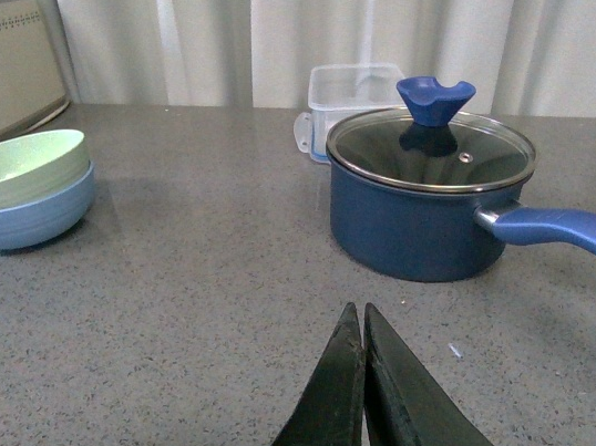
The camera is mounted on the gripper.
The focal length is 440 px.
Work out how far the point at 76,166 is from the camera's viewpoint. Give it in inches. 15.2 inches
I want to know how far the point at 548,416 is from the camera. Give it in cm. 24.4 centimeters
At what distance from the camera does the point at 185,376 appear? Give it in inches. 10.9 inches
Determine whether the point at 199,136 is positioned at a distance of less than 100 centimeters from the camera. yes
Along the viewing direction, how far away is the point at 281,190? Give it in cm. 48.4 centimeters
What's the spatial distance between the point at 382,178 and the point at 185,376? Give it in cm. 18.3 centimeters
